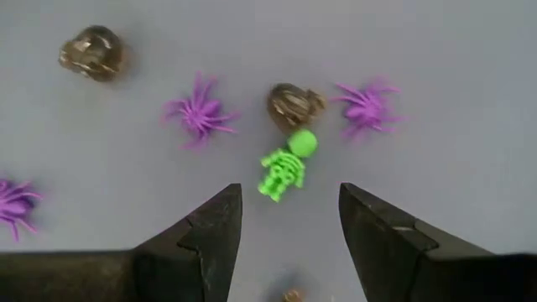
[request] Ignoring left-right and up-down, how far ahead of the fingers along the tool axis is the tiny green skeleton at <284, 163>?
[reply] Around 0.017 m.
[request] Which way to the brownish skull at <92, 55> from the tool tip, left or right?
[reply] Left.
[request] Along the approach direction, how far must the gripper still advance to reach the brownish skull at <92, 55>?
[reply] Around 0.019 m.
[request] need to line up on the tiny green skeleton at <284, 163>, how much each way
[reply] 0.003 m to the left; 0.008 m up.
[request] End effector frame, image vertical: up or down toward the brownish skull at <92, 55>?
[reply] Up.
